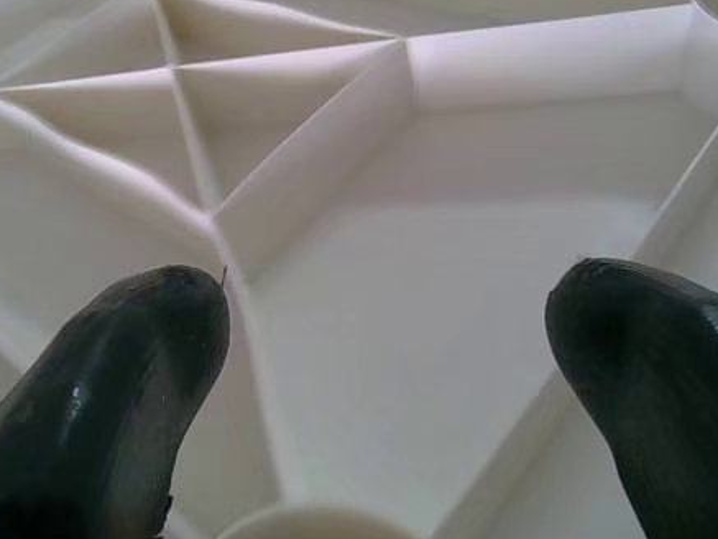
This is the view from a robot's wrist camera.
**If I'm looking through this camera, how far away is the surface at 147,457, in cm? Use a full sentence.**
Seen from the camera, the surface at 147,457 lies at a depth of 7.1 cm.

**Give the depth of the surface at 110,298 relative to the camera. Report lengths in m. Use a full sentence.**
The distance from the camera to the surface at 110,298 is 0.080 m.

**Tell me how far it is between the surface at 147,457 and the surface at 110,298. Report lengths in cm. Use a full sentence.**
Measured in 3D, the distance from the surface at 147,457 to the surface at 110,298 is 2.0 cm.

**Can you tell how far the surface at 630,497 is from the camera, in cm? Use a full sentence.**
The camera sees the surface at 630,497 at a depth of 8.1 cm.

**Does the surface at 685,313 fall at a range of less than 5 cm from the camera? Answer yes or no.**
no

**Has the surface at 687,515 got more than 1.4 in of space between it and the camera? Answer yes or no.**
yes

